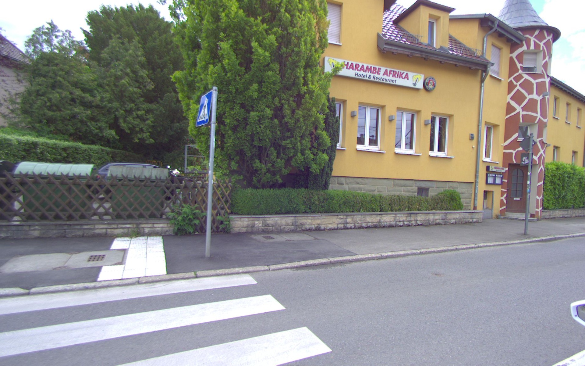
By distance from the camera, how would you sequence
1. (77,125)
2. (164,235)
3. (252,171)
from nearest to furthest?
(164,235) < (252,171) < (77,125)

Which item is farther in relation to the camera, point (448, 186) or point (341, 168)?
point (448, 186)

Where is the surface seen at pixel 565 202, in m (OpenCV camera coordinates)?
(14.80, 0.88, 16.37)

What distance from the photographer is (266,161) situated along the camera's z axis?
26.5ft

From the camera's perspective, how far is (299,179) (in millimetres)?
9104

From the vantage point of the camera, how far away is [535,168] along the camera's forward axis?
44.6 ft

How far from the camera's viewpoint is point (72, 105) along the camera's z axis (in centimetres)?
1564

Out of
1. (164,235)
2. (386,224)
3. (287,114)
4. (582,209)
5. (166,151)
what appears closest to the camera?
(164,235)

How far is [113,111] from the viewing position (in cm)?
1783

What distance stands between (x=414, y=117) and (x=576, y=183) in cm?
1245

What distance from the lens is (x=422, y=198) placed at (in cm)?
1110

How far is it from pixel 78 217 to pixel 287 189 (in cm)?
476

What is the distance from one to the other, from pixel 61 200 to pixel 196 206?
2625mm

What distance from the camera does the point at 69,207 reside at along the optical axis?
6003mm

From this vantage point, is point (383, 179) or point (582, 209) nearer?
point (383, 179)

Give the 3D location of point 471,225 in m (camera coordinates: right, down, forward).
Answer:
(6.16, 1.35, 10.45)

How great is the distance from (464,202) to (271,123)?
31.1 feet

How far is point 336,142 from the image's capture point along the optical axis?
1060 cm

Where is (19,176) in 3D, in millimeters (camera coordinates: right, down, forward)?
(-5224, -166, 5703)

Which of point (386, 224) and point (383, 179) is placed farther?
point (383, 179)

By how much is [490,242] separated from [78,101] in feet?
66.0

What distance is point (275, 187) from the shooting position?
8.23 m

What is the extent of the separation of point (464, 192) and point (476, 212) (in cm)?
86
